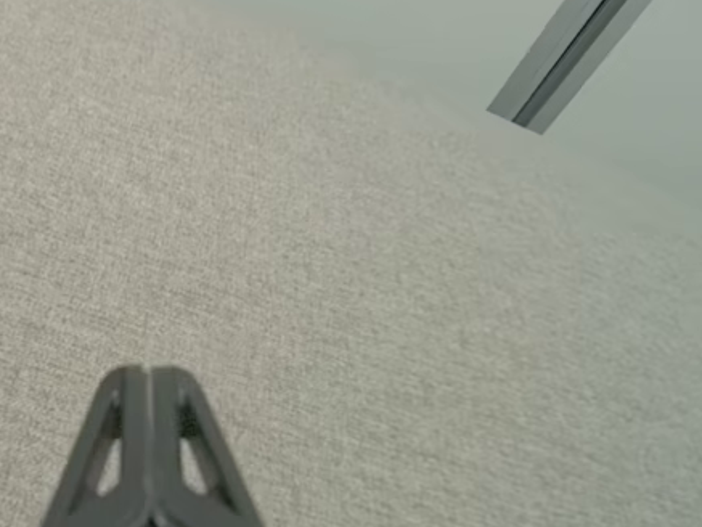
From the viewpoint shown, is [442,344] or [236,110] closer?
[442,344]

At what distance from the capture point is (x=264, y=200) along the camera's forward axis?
10.35 inches

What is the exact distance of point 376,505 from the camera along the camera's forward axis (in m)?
0.19

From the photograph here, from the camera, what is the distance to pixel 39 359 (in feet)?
0.56

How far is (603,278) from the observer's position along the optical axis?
33.5cm

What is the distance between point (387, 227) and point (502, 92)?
52.3 centimetres

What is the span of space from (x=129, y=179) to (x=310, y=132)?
0.10m

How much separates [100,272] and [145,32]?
0.16m

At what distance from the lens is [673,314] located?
342 mm

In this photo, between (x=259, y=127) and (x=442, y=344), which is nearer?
(x=442, y=344)

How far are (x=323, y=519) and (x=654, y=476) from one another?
0.386 ft

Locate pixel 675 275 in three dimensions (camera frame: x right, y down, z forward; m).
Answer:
(0.135, 0.006, 0.373)

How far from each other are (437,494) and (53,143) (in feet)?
0.49

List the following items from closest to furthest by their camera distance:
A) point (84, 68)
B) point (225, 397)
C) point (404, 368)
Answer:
1. point (225, 397)
2. point (404, 368)
3. point (84, 68)

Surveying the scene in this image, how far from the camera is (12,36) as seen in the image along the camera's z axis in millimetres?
271

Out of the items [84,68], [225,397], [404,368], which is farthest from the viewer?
[84,68]

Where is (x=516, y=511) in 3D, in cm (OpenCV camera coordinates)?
(4.2, 6.4, 21.1)

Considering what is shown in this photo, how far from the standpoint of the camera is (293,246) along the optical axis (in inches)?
9.85

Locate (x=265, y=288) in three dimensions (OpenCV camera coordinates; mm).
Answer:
(-24, 7, 228)

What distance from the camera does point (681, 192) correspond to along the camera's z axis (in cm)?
85.0

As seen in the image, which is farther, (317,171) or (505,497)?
(317,171)

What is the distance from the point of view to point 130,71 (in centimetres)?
29.1

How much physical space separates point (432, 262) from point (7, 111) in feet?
0.49
